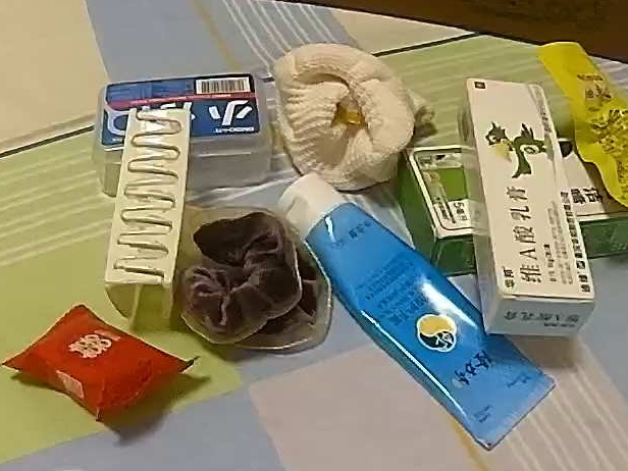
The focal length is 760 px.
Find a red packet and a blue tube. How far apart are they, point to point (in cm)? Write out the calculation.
Red packet: pixel (101, 360), depth: about 27.2 cm
Blue tube: pixel (417, 312), depth: about 32.0 cm
Difference in the image plane: about 12.2 cm
Depth difference = 32.0 - 27.2 = 4.8 cm
Total distance = sqrt(difference in the image plane^2 + depth difference^2) = sqrt(12.2^2 + 4.8^2) = 13.1 cm
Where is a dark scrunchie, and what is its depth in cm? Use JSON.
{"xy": [244, 283], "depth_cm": 29.7}
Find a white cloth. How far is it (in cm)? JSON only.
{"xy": [351, 113], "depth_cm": 34.9}
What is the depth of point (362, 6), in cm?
45.7
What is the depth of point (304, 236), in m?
0.33
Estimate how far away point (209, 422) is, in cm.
29.1
